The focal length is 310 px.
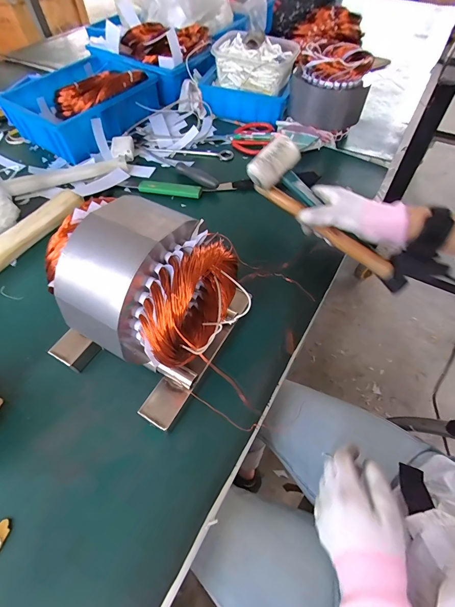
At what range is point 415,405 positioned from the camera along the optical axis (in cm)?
104.1

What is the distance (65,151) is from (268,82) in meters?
0.423

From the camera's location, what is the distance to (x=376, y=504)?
0.297 m

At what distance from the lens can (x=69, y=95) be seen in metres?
0.633

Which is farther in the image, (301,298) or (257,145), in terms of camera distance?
(257,145)

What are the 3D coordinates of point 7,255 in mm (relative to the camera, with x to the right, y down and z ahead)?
(-331, -72, 462)

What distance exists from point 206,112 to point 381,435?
0.725 m

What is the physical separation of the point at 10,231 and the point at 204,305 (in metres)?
0.354

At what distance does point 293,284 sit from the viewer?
395 millimetres

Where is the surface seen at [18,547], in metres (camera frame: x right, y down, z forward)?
(-0.194, 0.226, 0.284)

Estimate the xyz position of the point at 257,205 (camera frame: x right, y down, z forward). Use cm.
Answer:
(5.6, -17.9, 56.1)

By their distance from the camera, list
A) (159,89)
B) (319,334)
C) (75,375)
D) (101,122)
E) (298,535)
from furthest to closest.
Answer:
(319,334) > (159,89) > (101,122) > (298,535) > (75,375)

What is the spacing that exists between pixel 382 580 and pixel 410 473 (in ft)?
0.630

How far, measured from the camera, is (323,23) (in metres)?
0.868

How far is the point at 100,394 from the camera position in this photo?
0.361 m

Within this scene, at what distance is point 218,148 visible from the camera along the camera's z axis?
0.631m

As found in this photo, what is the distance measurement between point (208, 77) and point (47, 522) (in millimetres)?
800

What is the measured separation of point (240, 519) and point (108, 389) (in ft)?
0.895

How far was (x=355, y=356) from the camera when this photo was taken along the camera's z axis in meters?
1.151

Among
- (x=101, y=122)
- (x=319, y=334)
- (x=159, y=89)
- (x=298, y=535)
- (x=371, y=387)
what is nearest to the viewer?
(x=298, y=535)

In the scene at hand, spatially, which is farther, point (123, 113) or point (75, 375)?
point (123, 113)

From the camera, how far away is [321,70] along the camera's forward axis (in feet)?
1.771

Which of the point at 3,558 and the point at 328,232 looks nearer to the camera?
the point at 3,558
